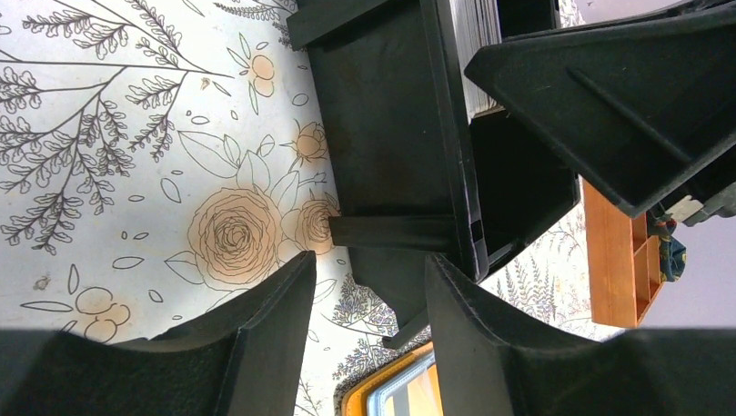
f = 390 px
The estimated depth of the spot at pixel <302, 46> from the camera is 17.4 centimeters.
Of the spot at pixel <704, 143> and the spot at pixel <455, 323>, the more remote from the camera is the spot at pixel <704, 143>.
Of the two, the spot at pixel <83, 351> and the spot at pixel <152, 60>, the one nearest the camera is the spot at pixel <83, 351>.
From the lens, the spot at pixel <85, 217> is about 12.2 centimeters away.
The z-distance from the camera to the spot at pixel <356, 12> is 14.2 centimeters.
